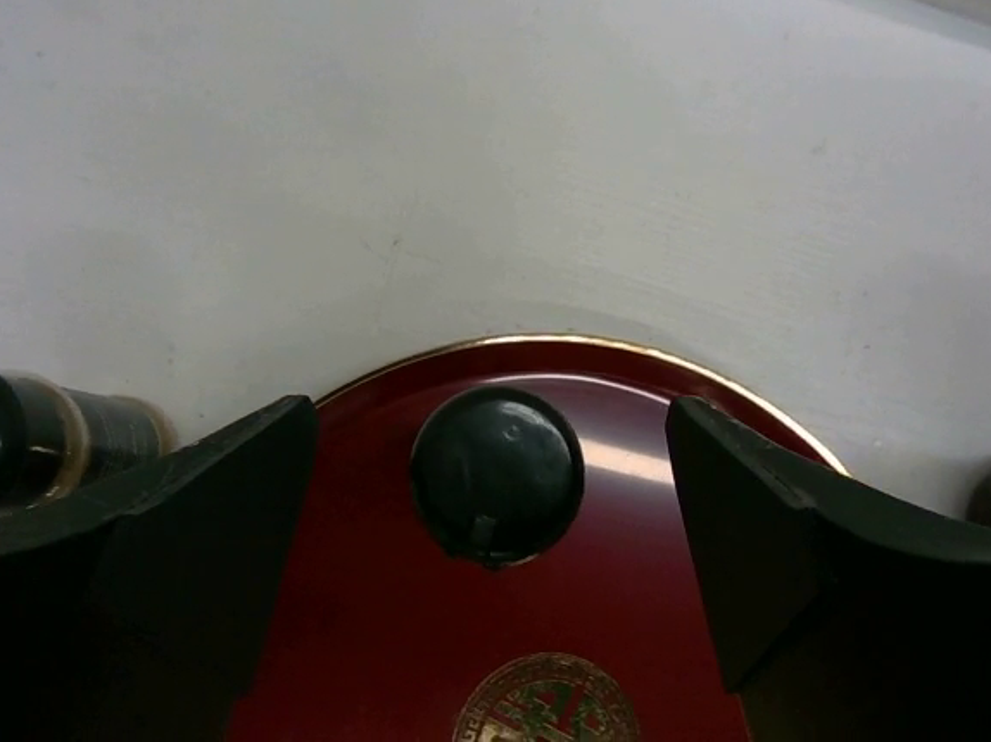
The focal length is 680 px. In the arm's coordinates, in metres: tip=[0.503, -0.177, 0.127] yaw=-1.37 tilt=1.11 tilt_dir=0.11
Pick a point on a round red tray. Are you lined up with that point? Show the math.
Round red tray: pixel (397, 642)
Spot straight below the gripper: (485, 415)
Gap right in the picture ≈ -0.017 m
Gap up in the picture ≈ -0.071 m
Picture right, in the arm's axes = (cos(yaw), sin(yaw)) = (cos(-1.37), sin(-1.37)) = (0.199, -0.980)
Picture up, in the arm's axes = (-sin(yaw), cos(yaw)) = (0.980, 0.199)
Move = gap right * picture right + gap up * picture up = -0.017 * (0.199, -0.980) + (-0.071) * (0.980, 0.199) = (-0.073, 0.003) m
Goal = tip + move = (0.503, -0.177) + (-0.073, 0.003) = (0.430, -0.174) m
Distance to move = sqrt((-0.073)^2 + 0.003^2) = 0.073 m
Lined up (within 0.02 m)? 0.073 >= 0.02, so no
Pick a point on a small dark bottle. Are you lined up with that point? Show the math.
Small dark bottle: pixel (45, 439)
Spot straight below the gripper: (485, 415)
Gap right in the picture ≈ -0.100 m
Gap up in the picture ≈ -0.005 m
Picture right, in the arm's axes = (cos(yaw), sin(yaw)) = (cos(-1.37), sin(-1.37)) = (0.199, -0.980)
Picture up, in the arm's axes = (-sin(yaw), cos(yaw)) = (0.980, 0.199)
Move = gap right * picture right + gap up * picture up = -0.100 * (0.199, -0.980) + (-0.005) * (0.980, 0.199) = (-0.025, 0.097) m
Goal = tip + move = (0.503, -0.177) + (-0.025, 0.097) = (0.478, -0.080) m
Distance to move = sqrt((-0.025)^2 + 0.097^2) = 0.100 m
Lined up (within 0.02 m)? 0.100 >= 0.02, so no
